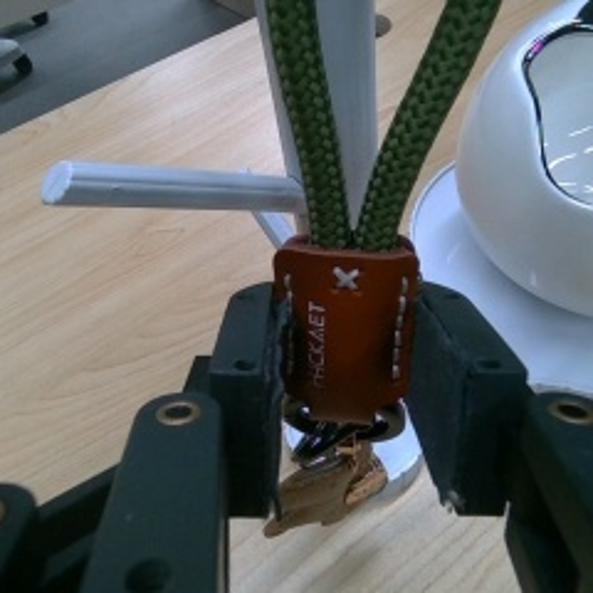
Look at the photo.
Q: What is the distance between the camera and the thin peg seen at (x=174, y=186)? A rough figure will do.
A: ~9 centimeters
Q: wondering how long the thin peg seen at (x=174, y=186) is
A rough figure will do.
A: ~4 centimeters
